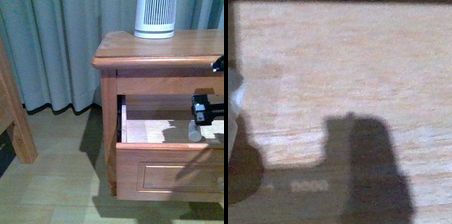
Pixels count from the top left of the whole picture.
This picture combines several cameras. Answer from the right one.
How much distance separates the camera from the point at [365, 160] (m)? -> 0.201 m
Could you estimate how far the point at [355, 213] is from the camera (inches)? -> 7.6 in
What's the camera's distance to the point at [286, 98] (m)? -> 0.200 m
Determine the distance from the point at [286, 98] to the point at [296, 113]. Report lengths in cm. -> 0.8 cm
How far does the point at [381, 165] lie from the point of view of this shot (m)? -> 0.202 m
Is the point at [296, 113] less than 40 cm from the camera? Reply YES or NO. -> YES
